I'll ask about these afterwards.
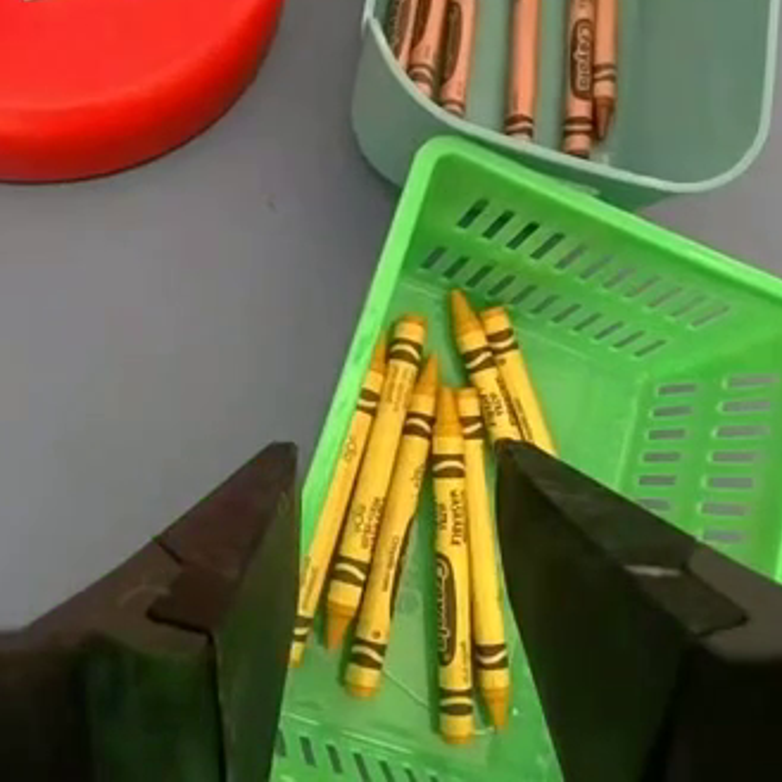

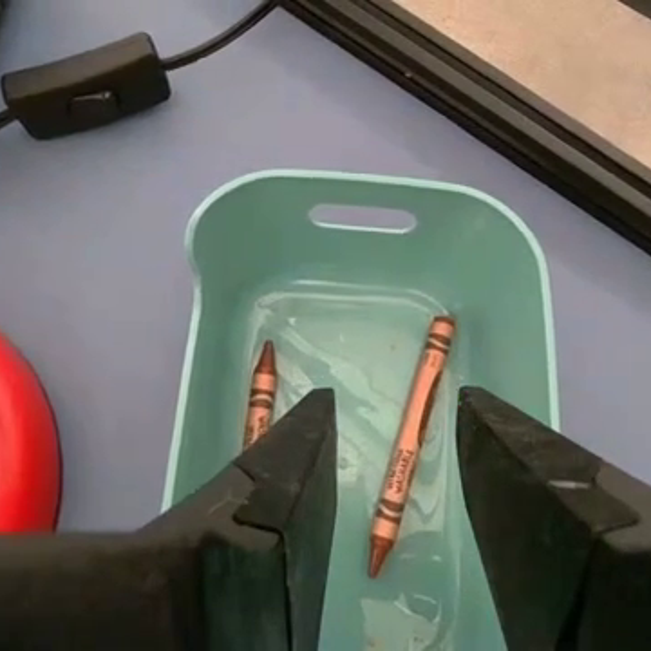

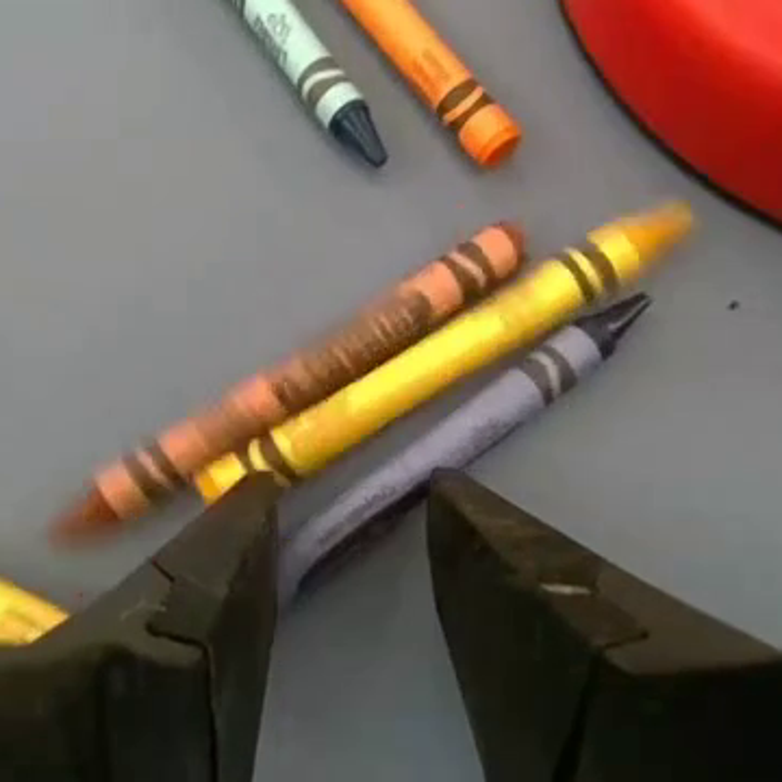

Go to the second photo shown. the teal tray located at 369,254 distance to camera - 0.206 m
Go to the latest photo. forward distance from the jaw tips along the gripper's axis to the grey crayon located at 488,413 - 0.010 m
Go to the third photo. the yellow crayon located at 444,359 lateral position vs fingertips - 0.014 m to the right
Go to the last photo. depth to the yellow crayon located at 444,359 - 0.113 m
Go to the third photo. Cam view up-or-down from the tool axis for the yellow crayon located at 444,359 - Up
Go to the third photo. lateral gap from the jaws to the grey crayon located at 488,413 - 0.021 m to the right
